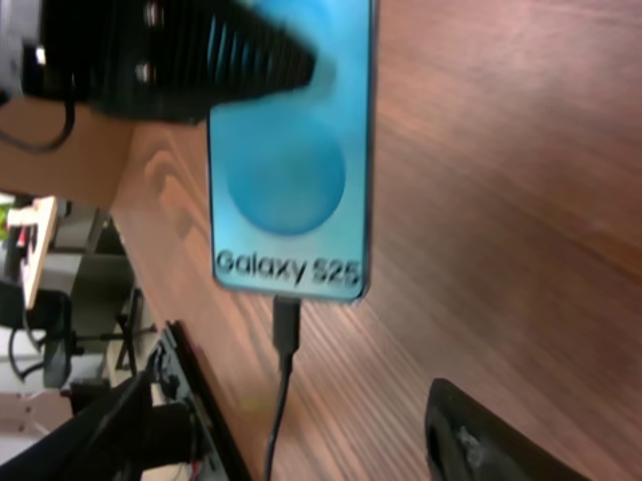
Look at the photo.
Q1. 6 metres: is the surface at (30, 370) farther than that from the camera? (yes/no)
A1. no

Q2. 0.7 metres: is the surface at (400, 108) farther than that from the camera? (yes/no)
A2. no

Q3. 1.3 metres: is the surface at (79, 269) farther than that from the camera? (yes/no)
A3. yes

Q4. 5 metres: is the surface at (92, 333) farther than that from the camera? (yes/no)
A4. no

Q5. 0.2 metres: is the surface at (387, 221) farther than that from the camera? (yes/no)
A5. yes

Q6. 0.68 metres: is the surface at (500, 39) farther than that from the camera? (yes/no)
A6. no

